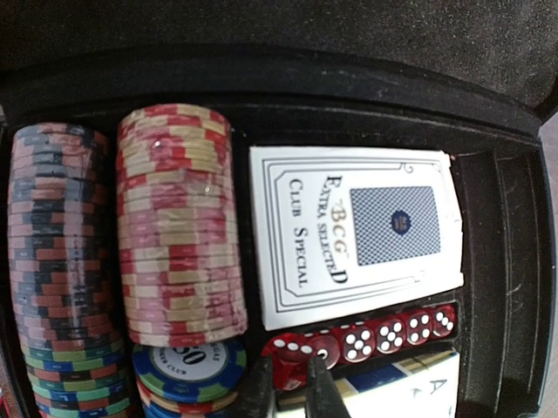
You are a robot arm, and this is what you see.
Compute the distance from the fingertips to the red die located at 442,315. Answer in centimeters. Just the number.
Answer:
8.0
